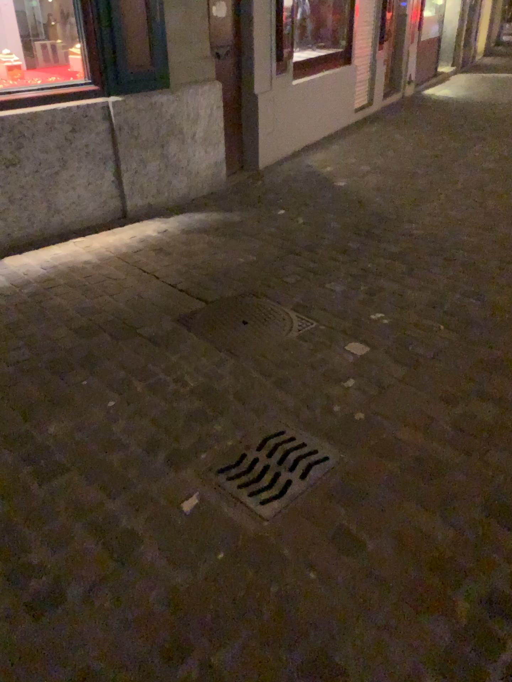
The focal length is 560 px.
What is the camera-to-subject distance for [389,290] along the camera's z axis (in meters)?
3.02

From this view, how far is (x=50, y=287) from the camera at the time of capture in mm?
3035

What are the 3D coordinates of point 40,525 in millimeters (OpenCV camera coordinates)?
(-622, 554, 1615)

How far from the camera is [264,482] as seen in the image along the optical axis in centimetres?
179

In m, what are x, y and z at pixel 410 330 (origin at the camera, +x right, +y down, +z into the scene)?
(0.74, -0.02, 2.65)

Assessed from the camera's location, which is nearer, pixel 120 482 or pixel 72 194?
pixel 120 482

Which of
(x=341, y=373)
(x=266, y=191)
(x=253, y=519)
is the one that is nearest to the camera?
(x=253, y=519)

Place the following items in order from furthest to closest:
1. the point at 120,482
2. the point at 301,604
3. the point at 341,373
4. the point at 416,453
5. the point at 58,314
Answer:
the point at 58,314
the point at 341,373
the point at 416,453
the point at 120,482
the point at 301,604

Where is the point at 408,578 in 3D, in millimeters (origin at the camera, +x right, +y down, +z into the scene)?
(400, 639, 1455)

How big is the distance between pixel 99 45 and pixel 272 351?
7.71 feet

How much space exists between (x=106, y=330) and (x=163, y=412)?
0.71m

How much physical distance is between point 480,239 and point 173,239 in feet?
6.63

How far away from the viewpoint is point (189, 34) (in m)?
3.97

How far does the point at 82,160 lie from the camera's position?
3.59 meters

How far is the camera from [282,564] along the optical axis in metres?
1.50

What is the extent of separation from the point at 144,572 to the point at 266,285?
6.13 feet

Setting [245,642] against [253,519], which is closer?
[245,642]

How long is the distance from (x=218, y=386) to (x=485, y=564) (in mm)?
1149

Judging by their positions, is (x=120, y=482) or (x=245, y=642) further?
(x=120, y=482)

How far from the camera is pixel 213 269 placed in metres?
3.25

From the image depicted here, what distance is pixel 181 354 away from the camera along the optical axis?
245 cm

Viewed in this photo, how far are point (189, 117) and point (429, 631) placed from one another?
372 centimetres

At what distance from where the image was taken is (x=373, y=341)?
2570mm
